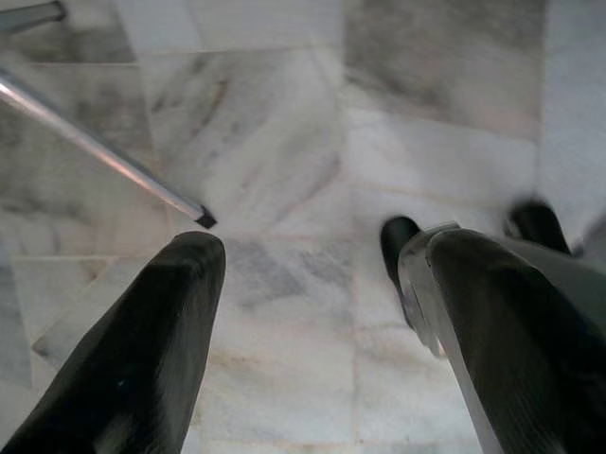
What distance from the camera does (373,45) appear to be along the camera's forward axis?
61.3cm

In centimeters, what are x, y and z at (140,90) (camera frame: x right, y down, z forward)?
(-27.8, -23.4, 65.2)

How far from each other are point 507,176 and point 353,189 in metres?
0.240

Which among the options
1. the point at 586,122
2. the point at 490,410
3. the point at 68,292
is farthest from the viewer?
the point at 68,292

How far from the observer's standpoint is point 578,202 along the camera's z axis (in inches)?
23.54

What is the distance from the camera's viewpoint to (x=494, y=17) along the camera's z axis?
1.952ft

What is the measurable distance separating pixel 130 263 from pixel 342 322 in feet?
1.242

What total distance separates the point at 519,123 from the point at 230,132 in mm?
459

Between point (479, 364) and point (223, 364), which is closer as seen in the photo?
point (479, 364)

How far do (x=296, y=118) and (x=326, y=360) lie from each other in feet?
1.326

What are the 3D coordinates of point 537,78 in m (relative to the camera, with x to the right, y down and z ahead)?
(0.358, -0.233, 0.593)

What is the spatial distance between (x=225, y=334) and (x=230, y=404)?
0.125 m

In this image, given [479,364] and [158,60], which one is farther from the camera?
[158,60]

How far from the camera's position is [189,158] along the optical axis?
2.133 feet

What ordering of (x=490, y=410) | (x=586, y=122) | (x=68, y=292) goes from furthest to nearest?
(x=68, y=292) > (x=586, y=122) > (x=490, y=410)

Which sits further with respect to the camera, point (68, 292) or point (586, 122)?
point (68, 292)

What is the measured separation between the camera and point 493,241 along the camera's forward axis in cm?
9.1

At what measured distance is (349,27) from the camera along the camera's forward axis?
0.615 metres

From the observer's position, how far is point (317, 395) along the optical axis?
655 millimetres

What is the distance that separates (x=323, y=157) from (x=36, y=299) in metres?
0.573

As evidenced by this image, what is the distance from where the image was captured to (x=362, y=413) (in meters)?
0.648

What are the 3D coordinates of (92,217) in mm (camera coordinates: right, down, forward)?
(-372, -20, 674)

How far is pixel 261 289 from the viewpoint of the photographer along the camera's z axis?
65.2 centimetres
